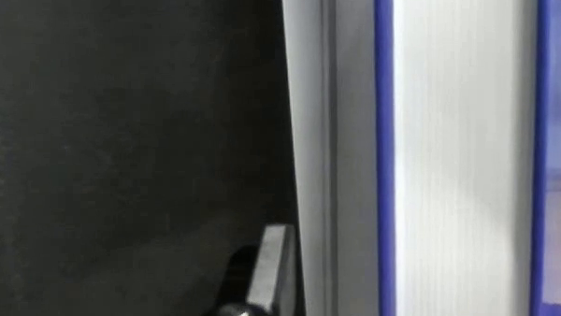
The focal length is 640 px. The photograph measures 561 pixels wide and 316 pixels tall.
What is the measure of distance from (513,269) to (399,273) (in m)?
0.026

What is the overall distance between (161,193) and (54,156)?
0.031 metres

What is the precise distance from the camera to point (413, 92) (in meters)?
0.139

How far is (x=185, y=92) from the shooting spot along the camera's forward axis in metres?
0.153

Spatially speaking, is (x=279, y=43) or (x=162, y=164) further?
(x=279, y=43)

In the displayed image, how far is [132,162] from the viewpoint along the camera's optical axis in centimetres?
13.8

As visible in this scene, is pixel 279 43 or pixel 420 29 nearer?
pixel 420 29

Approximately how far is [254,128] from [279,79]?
1.9 centimetres

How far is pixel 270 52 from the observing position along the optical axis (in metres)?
0.186

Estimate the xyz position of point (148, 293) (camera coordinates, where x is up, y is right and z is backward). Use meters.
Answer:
(-0.030, -0.029, -0.143)

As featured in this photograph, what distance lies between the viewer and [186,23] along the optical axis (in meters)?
0.153

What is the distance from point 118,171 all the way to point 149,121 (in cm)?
1.4

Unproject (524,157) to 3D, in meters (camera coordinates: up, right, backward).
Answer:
(0.000, 0.053, -0.136)

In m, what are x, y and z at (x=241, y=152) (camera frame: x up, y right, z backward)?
(0.001, -0.010, -0.175)

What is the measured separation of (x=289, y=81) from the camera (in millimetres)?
197

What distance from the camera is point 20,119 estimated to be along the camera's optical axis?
0.114 meters

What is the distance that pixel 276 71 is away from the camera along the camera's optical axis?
0.189 metres

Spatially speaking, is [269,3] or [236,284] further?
[269,3]

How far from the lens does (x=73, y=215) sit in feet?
0.408

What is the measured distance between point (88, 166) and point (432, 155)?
0.072m
